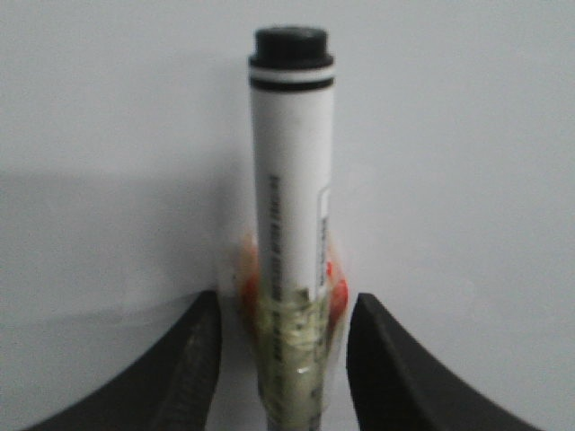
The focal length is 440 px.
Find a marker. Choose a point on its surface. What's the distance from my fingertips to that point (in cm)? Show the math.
Where the fingertips would meet: pixel (286, 323), depth: about 11.6 cm
Marker: pixel (290, 63), depth: about 7.6 cm
Ahead = object depth - fingertip depth = 7.6 - 11.6 = -4.0 cm
Right of the fingertips: about 0.1 cm
Down from the fingertips: about -5.6 cm
Total distance = sqrt(ahead^2 + right^2 + down^2) = sqrt((-4.0)^2 + 0.1^2 + (-5.6)^2) = 6.9 cm
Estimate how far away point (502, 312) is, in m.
0.147
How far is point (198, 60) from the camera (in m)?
0.100
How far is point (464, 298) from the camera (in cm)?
14.0
